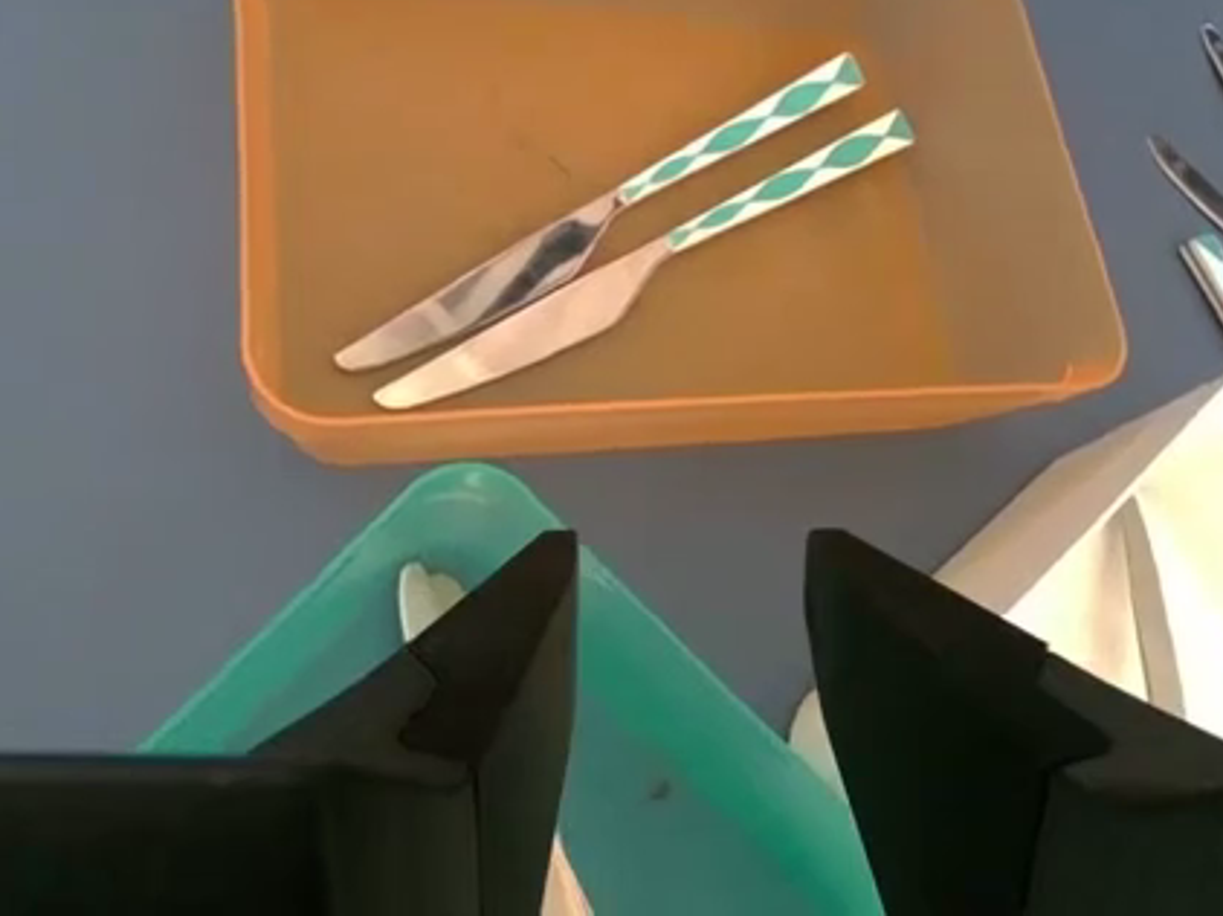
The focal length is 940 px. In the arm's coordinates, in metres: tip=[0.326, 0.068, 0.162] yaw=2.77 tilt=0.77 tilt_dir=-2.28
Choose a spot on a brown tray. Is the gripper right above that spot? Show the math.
Brown tray: at (294, 192)
Where the gripper would land: (453, 681)
Offset right in the image ≈ -0.060 m
Offset up in the image ≈ 0.145 m
Image right, in the arm's axes = (cos(yaw), sin(yaw)) = (cos(2.77), sin(2.77)) = (-0.932, 0.363)
Image up, in the arm's axes = (-sin(yaw), cos(yaw)) = (-0.363, -0.932)
Move = offset right × image right + offset up × image up = -0.060 × (-0.932, 0.363) + 0.145 × (-0.363, -0.932) = (0.003, -0.157) m
Goal = tip + move = (0.326, 0.068) + (0.003, -0.157) = (0.329, -0.089) m
Distance to move = √(0.003² + (-0.157)²) = 0.157 m
Lined up (within 0.02 m)? 0.157 ≥ 0.02, so no
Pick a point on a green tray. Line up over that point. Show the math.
Green tray: at (653, 772)
Where the gripper would land: (453, 681)
Offset right in the image ≈ 0.058 m
Offset up in the image ≈ -0.024 m
Image right, in the arm's axes = (cos(yaw), sin(yaw)) = (cos(2.77), sin(2.77)) = (-0.932, 0.363)
Image up, in the arm's axes = (-sin(yaw), cos(yaw)) = (-0.363, -0.932)
Move = offset right × image right + offset up × image up = 0.058 × (-0.932, 0.363) + (-0.024) × (-0.363, -0.932) = (-0.045, 0.043) m
Goal = tip + move = (0.326, 0.068) + (-0.045, 0.043) = (0.281, 0.111) m
Distance to move = √((-0.045)² + 0.043²) = 0.062 m
Lined up before the move (within 0.02 m)? 0.062 ≥ 0.02, so no
